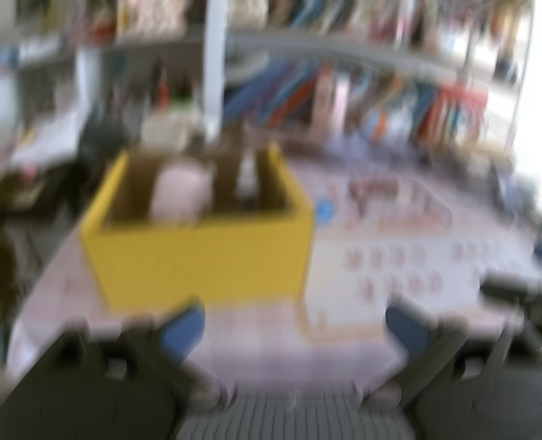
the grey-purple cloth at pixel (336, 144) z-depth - 27.1 inches
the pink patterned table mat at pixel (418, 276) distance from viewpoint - 15.8 inches
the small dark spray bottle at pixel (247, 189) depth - 16.9 inches
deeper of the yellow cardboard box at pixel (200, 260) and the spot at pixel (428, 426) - the yellow cardboard box at pixel (200, 260)
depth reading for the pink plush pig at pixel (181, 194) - 14.3 inches
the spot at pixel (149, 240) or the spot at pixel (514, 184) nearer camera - the spot at pixel (149, 240)
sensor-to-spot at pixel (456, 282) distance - 15.4 inches
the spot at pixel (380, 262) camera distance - 16.9 inches
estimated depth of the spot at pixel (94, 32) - 24.5 inches
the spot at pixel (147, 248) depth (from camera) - 11.0 inches
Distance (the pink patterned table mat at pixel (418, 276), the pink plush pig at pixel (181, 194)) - 13.5 inches
